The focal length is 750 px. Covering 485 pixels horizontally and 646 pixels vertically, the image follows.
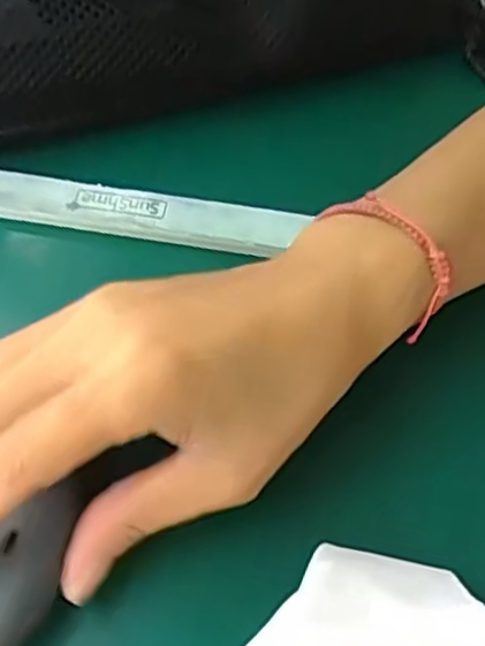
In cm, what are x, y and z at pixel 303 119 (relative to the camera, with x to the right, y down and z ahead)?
(2.6, -9.0, 34.7)

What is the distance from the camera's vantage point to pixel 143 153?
1.110 ft

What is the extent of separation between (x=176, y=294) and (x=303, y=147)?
160mm

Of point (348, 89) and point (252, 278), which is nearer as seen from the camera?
point (252, 278)

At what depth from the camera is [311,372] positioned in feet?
0.70

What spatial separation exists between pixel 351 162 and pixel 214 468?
0.621 ft

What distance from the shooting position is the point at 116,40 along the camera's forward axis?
308 millimetres

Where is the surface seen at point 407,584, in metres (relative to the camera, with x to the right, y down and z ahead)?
(0.049, 0.079, 0.224)

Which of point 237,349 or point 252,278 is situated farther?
point 252,278

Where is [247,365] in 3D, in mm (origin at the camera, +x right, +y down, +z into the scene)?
(1, 12, 203)

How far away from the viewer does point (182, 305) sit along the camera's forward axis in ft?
0.68

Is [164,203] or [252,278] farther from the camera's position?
[164,203]

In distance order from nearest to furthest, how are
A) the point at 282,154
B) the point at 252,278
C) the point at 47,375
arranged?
1. the point at 47,375
2. the point at 252,278
3. the point at 282,154

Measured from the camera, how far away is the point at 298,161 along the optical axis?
349 mm

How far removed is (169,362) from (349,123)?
20.3 centimetres

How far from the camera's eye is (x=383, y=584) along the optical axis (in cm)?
22.3

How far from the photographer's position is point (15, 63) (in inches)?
11.77

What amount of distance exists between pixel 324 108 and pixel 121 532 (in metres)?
0.22

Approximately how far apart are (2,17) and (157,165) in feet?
0.28

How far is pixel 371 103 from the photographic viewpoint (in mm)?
357

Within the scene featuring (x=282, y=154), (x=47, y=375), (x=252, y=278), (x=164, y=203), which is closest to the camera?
(x=47, y=375)

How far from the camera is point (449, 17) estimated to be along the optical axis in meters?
0.36
